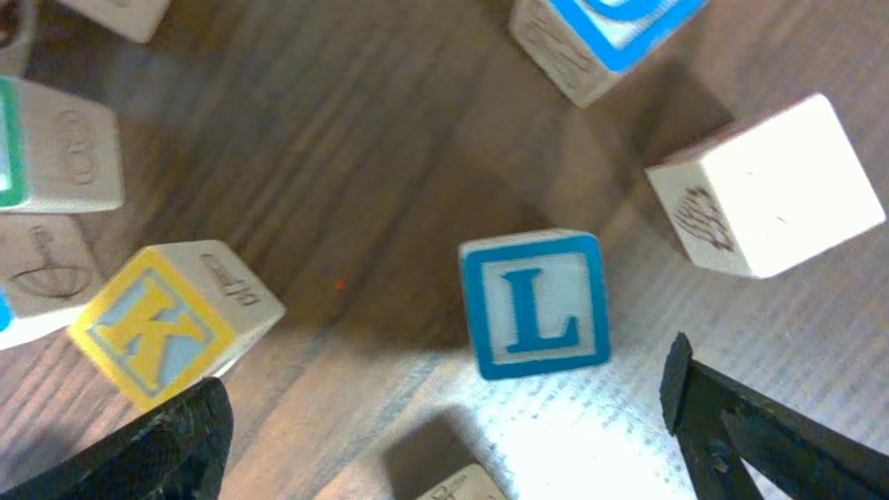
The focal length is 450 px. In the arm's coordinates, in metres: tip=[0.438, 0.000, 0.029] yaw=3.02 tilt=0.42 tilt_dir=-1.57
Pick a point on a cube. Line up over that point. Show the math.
Cube: pixel (767, 195)
Going straight down, the gripper lands at: (447, 364)
Gap right in the picture ≈ 0.071 m
Gap up in the picture ≈ 0.047 m
Picture right, in the arm's axes = (cos(yaw), sin(yaw)) = (cos(3.02), sin(3.02)) = (-0.993, 0.121)
Picture up, in the arm's axes = (-sin(yaw), cos(yaw)) = (-0.121, -0.993)
Move = gap right * picture right + gap up * picture up = 0.071 * (-0.993, 0.121) + 0.047 * (-0.121, -0.993) = (-0.076, -0.038) m
Goal = tip + move = (0.438, 0.000) + (-0.076, -0.038) = (0.362, -0.038) m
Distance to move = sqrt((-0.076)^2 + (-0.038)^2) = 0.085 m
Lined up before the move (within 0.02 m)? 0.085 >= 0.02, so no
